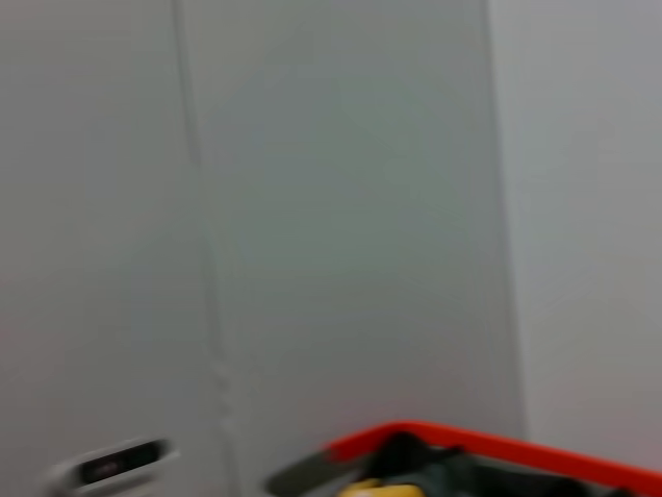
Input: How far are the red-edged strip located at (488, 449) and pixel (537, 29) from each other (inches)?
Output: 19 inches
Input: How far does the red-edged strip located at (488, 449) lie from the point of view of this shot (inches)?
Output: 28 inches
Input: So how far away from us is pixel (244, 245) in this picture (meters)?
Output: 0.74 meters
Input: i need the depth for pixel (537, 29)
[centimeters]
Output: 73 centimeters
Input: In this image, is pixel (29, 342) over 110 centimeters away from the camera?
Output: No
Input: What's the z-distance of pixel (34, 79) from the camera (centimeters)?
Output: 68 centimeters
